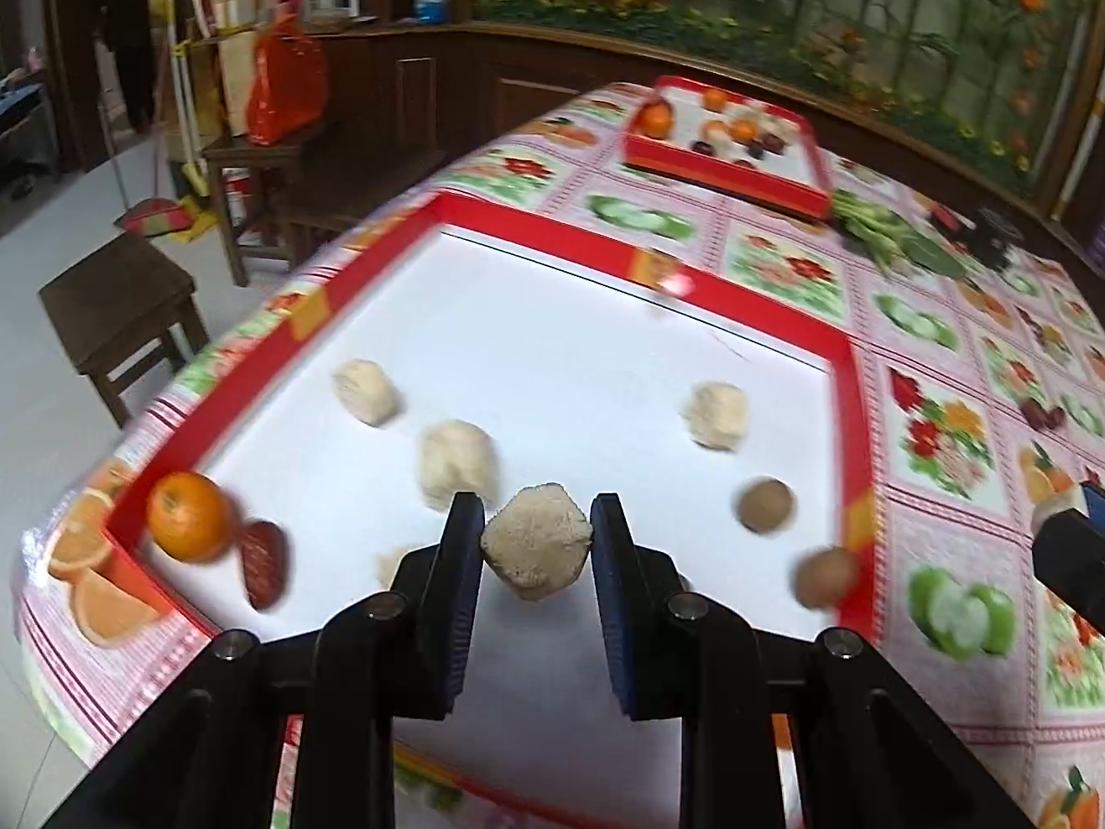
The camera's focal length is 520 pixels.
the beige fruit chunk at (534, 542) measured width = 2.3 centimetres
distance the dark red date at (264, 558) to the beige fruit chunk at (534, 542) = 8.2 centimetres
